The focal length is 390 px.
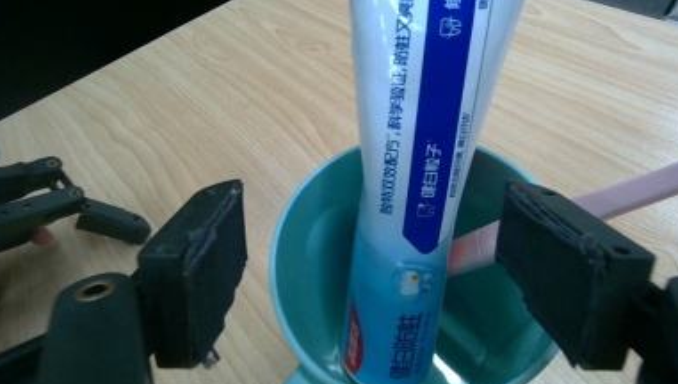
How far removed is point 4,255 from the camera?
0.870 feet

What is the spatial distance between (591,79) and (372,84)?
0.258 m

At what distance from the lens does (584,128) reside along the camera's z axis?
25.5 cm

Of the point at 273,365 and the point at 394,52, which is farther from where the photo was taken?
the point at 273,365

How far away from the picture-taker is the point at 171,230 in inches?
2.88

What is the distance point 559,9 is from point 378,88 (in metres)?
0.328

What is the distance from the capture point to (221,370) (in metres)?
0.199

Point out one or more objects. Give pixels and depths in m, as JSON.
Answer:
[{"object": "tube", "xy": [426, 148], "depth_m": 0.103}, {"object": "cup", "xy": [319, 228], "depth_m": 0.145}, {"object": "pink toothbrush", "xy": [620, 191], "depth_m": 0.084}]

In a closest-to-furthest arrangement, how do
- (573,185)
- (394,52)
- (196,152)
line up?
(394,52) → (573,185) → (196,152)

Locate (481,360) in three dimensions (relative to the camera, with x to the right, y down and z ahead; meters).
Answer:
(0.064, 0.075, 0.174)

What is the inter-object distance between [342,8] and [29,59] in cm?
43.4

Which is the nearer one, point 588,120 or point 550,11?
point 588,120

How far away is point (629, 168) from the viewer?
232 millimetres

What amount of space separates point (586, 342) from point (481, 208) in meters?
0.081

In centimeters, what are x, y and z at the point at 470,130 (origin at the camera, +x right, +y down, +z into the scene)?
(3.5, -1.6, 10.2)

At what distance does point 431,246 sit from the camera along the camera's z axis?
0.114m

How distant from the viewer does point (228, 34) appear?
39.7 cm

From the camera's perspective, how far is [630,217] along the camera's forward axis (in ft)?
0.700
